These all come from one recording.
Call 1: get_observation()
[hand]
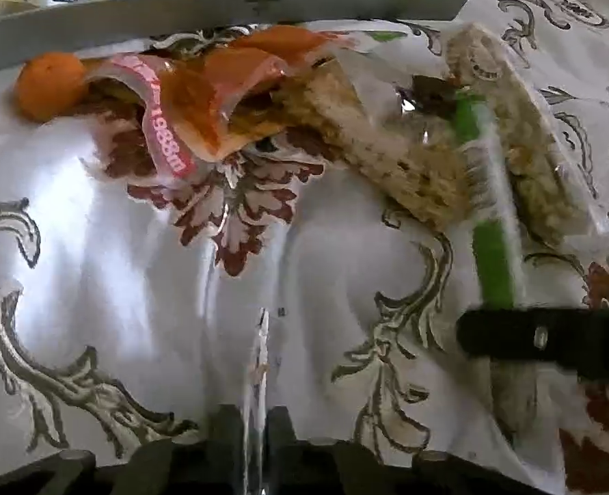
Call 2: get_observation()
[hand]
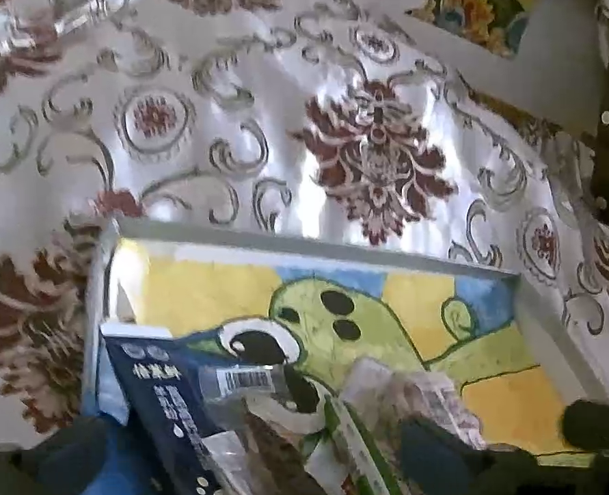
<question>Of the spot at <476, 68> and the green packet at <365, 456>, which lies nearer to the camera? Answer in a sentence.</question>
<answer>In the depth comparison of the spot at <476, 68> and the green packet at <365, 456>, the closer one is the green packet at <365, 456>.</answer>
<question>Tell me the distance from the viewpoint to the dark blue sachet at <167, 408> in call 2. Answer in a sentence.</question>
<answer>From the lens, the dark blue sachet at <167, 408> in call 2 is about 23.3 cm away.</answer>
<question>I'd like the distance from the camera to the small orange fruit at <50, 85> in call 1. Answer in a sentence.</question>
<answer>In camera coordinates, the small orange fruit at <50, 85> in call 1 has a depth of 19.9 cm.</answer>
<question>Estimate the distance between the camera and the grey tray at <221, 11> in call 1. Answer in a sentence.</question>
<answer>The distance between the lens and the grey tray at <221, 11> in call 1 is 26.4 cm.</answer>
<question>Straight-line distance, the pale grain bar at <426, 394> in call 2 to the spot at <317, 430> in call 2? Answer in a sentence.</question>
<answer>distance from the pale grain bar at <426, 394> in call 2 to the spot at <317, 430> in call 2 is roughly 6.4 cm</answer>
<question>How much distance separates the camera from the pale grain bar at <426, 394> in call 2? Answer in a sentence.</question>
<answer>The pale grain bar at <426, 394> in call 2 appears at a camera distance of 26.5 cm.</answer>
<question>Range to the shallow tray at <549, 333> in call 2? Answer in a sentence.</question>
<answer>The estimated depth of the shallow tray at <549, 333> in call 2 from the camera is 39.7 cm.</answer>
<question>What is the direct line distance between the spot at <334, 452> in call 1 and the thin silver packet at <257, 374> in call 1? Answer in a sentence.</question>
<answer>The estimated distance from the thin silver packet at <257, 374> in call 1 to the spot at <334, 452> in call 1 is 5.9 cm.</answer>
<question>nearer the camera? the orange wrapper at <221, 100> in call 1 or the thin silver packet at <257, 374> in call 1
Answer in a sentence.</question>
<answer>For the orange wrapper at <221, 100> in call 1 versus the thin silver packet at <257, 374> in call 1, closer to the camera is the thin silver packet.</answer>
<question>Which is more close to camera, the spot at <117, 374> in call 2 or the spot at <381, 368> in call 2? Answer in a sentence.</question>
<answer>Comparing the spot at <117, 374> in call 2 with the spot at <381, 368> in call 2, the nearer to the camera is the spot at <117, 374> in call 2.</answer>
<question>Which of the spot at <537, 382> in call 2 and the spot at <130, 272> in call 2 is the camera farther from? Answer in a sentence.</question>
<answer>Between the spot at <537, 382> in call 2 and the spot at <130, 272> in call 2, the greater distance from the camera belongs to the spot at <537, 382> in call 2.</answer>
